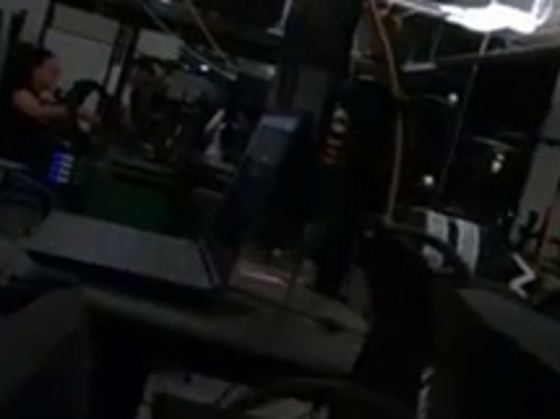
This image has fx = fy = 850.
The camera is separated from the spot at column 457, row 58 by 544.4 centimetres.
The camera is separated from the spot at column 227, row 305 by 114.2 centimetres.
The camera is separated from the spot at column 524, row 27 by 535.1 centimetres.
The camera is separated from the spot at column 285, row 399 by 101.6 centimetres.
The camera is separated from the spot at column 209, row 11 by 510.1 centimetres.
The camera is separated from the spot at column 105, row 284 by 104.3 centimetres.
